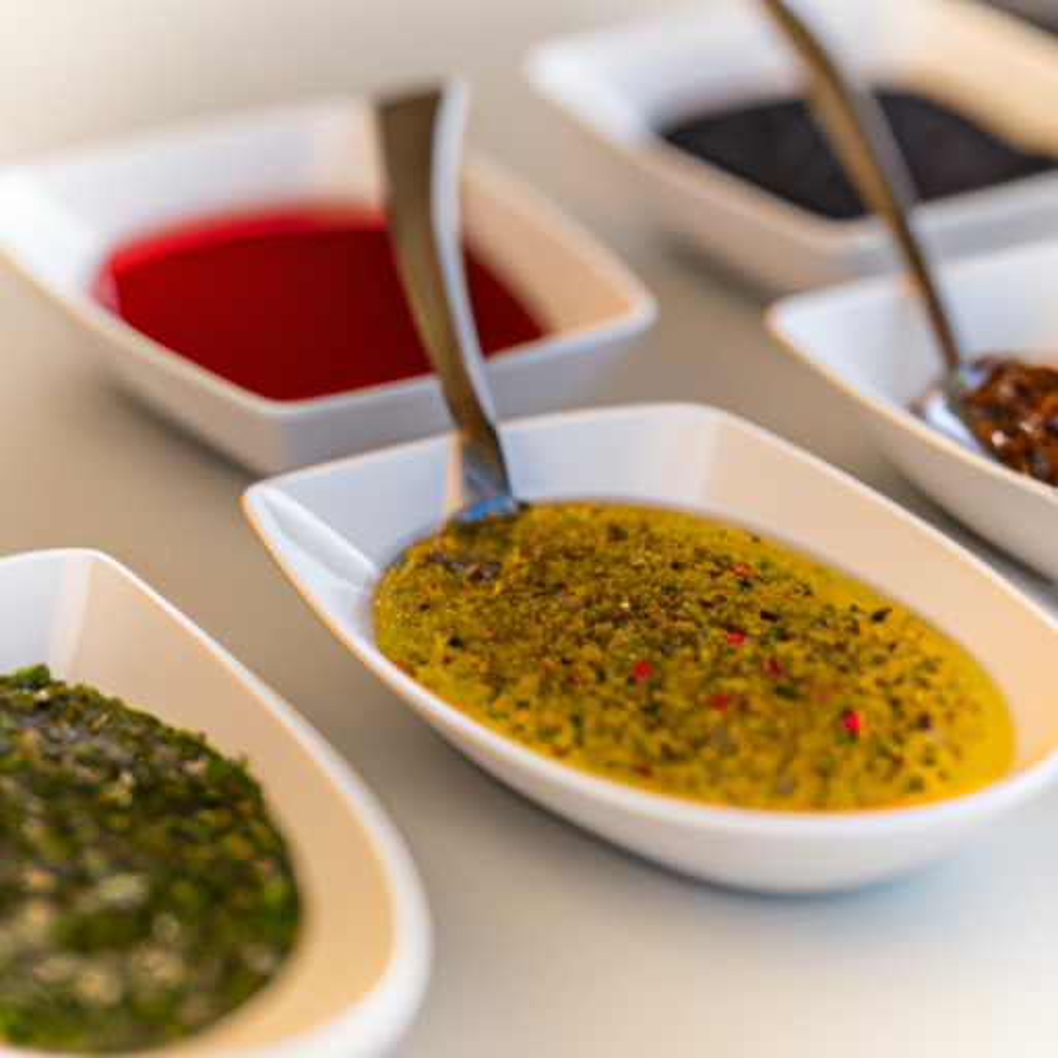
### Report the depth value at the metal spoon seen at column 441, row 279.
roughly 44.7 centimeters

